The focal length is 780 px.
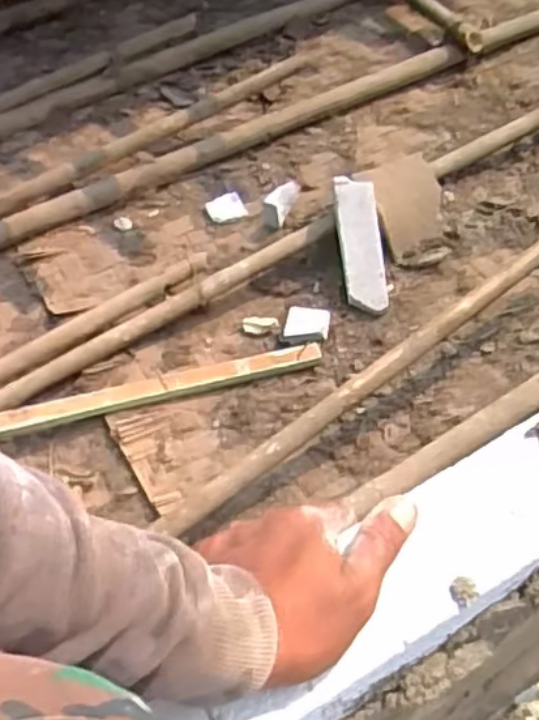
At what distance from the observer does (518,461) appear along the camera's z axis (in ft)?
1.597

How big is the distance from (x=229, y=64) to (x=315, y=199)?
2.002 ft

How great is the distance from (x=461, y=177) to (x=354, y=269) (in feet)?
1.249

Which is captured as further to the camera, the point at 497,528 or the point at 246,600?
the point at 497,528

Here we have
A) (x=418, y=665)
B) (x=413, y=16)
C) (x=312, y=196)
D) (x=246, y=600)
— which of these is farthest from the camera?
(x=413, y=16)

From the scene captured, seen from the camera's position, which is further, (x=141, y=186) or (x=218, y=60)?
(x=218, y=60)

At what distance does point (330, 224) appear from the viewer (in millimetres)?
1544

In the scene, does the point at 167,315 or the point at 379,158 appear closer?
the point at 167,315

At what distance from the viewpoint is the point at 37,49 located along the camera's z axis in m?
2.155

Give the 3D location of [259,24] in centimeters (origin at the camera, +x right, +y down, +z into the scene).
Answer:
(-2.9, -90.0, 206.2)

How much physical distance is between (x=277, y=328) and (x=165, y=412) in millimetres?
273

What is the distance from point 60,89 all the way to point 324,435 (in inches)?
47.03

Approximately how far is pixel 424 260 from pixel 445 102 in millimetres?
520

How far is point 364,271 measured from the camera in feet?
4.911

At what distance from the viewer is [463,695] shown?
0.548 m

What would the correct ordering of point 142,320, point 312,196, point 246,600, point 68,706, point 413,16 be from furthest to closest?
point 413,16
point 312,196
point 142,320
point 246,600
point 68,706

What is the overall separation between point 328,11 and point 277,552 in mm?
2004

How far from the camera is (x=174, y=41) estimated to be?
200.6cm

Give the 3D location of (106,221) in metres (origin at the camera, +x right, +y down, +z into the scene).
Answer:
(-0.347, -0.296, 1.676)

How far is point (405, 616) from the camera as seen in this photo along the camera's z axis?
440 mm

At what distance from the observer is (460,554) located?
0.457 meters

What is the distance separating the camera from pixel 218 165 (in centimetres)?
175.1

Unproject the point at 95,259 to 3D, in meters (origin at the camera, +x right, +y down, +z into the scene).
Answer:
(-0.355, -0.206, 1.614)
